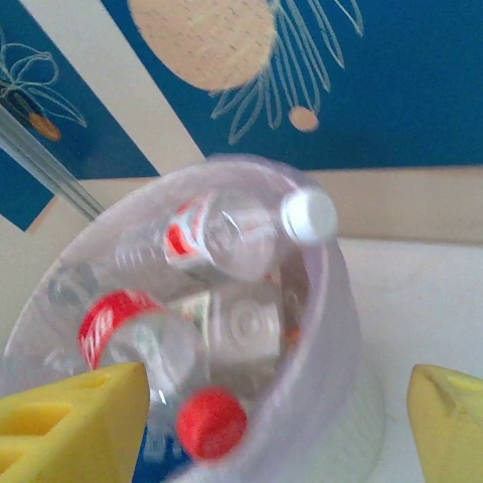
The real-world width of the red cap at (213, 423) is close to 31mm.
